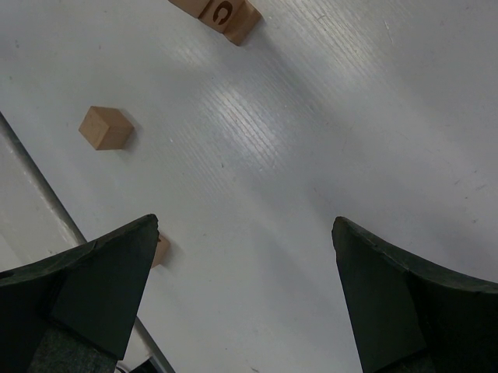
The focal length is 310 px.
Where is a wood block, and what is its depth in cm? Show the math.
Location: (247, 15)
Opposite edges: (233, 17), (250, 30)
Span in pixels = sqrt((250 - 233)^2 + (30 - 17)^2) = 21 px
Real span ≈ 1.6 cm
Depth = focal length * real span / span in pixels = 310 * 1.6 / 21 = 23.6 cm
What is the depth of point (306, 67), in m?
0.23
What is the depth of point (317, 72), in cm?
22.7
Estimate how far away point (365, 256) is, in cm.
10.6
